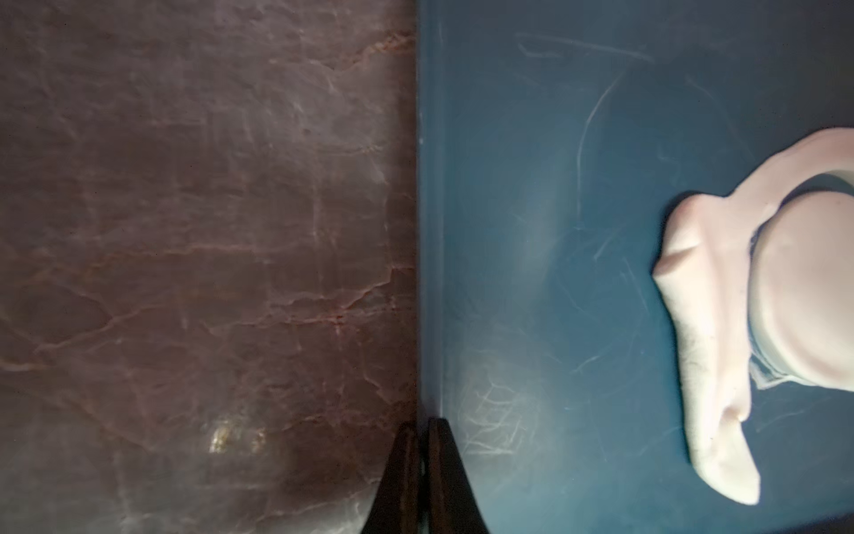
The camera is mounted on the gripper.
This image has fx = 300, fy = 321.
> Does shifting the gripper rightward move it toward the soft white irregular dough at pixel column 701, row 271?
Yep
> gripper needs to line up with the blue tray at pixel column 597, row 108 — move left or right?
Right
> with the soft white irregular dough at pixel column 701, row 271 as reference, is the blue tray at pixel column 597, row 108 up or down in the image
Up
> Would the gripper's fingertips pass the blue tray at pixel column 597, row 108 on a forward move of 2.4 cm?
Nope
